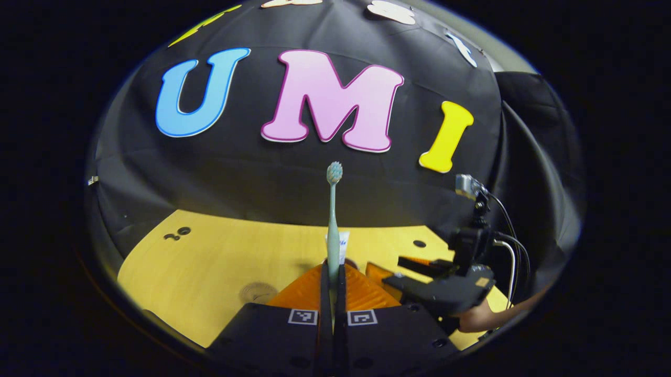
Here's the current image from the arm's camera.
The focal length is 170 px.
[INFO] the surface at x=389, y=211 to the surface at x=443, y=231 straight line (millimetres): 381
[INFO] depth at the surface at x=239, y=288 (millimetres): 267
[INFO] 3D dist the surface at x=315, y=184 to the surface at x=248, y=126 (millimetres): 271
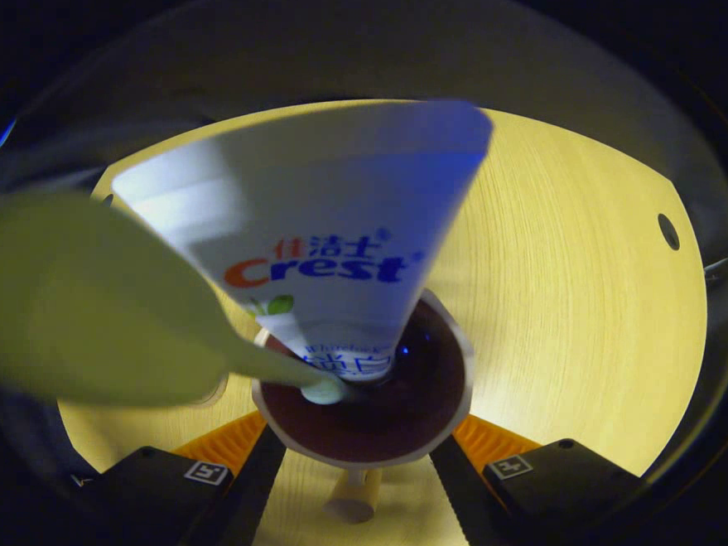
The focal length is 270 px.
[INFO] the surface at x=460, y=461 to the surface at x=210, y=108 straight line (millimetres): 431
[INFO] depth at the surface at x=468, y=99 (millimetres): 221
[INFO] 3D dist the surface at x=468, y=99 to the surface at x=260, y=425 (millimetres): 367
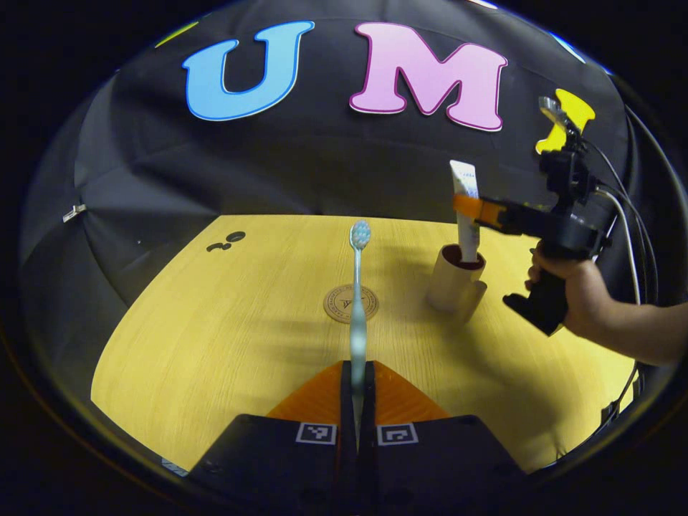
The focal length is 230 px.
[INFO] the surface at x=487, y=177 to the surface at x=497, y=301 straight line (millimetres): 368
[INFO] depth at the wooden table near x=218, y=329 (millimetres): 310
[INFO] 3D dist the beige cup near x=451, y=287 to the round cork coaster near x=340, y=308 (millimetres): 176
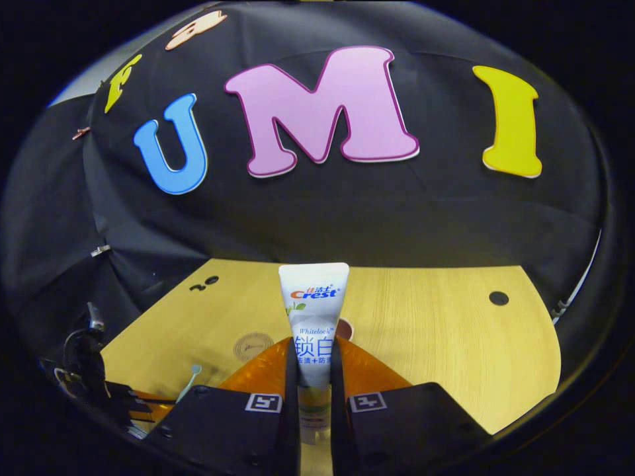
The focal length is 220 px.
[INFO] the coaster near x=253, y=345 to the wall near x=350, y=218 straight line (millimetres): 383
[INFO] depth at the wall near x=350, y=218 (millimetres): 484
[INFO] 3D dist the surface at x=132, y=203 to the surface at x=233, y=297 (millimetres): 655
